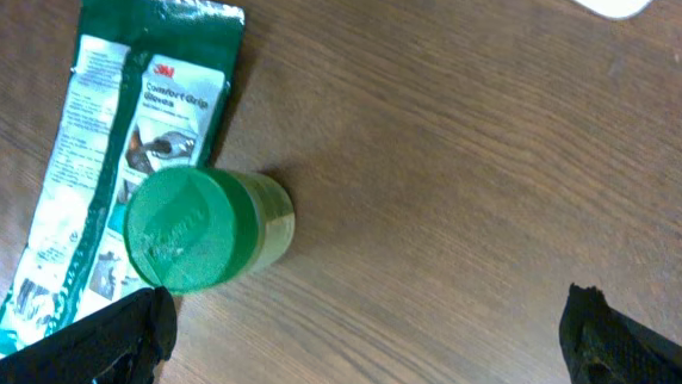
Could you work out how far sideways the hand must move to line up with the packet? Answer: Something like 0.15 m to the left.
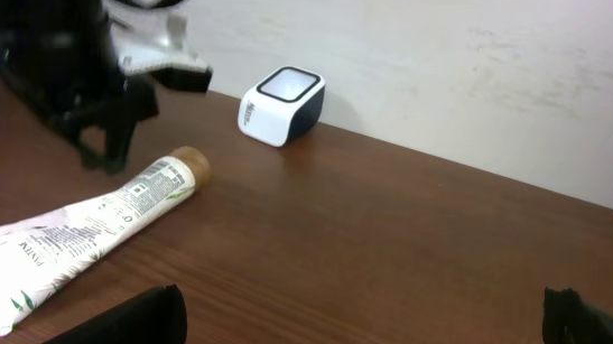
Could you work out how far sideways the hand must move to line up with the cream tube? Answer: Something like 0.23 m to the left.
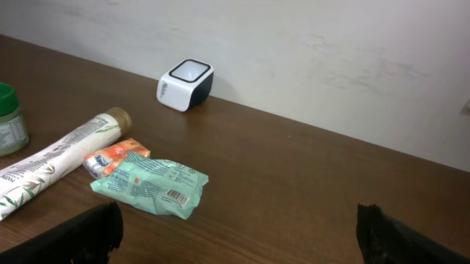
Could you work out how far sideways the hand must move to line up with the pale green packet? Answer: Something like 0.09 m to the left.
